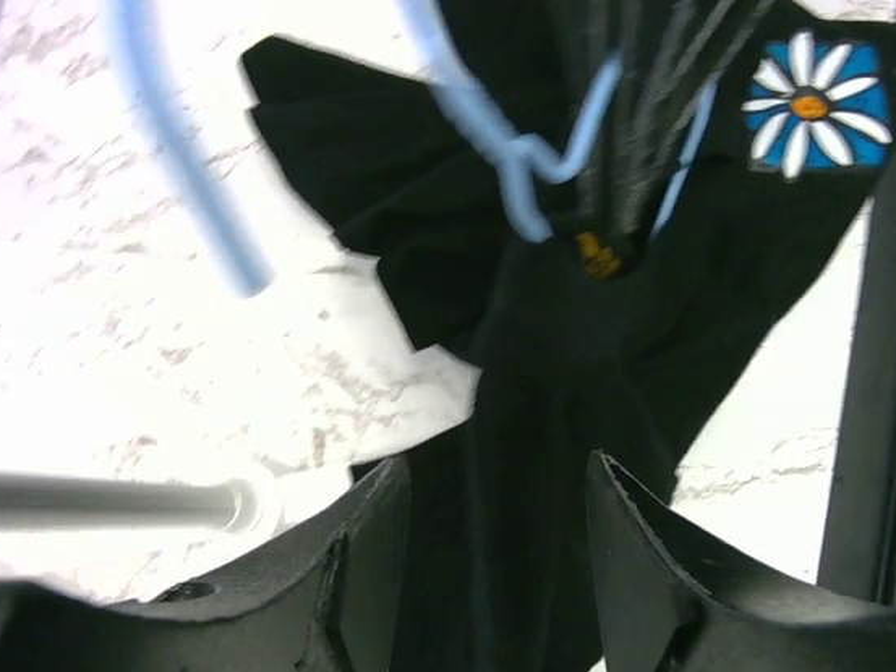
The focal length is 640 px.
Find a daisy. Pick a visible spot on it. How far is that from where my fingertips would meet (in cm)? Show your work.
Where the fingertips would meet: at (496, 470), depth ~ 14.9 cm
Daisy: at (806, 109), depth ~ 33.3 cm
Forward = object depth - fingertip depth = 33.3 - 14.9 = 18.4 cm
Right of the fingertips ~ 16.2 cm
Down from the fingertips ~ -16.8 cm
Straight-line distance = sqrt(forward**2 + right**2 + down**2) = sqrt(18.4**2 + 16.2**2 + (-16.8)**2) = 29.7 cm
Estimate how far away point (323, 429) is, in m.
0.412
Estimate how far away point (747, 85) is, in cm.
33.6
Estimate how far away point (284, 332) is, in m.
0.430
